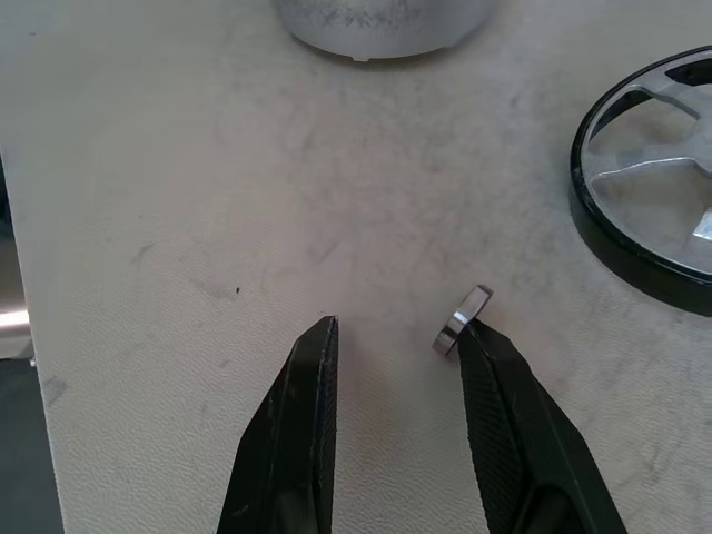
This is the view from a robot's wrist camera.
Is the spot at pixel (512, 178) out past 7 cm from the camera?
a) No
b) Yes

b

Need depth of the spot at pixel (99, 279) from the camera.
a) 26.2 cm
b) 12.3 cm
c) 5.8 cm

b

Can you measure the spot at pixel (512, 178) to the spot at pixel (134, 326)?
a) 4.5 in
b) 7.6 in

a

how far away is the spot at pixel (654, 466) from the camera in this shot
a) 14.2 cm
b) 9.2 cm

b

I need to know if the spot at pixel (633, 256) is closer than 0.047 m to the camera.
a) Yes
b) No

b

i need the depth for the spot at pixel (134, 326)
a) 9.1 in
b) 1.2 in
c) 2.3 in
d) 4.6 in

d

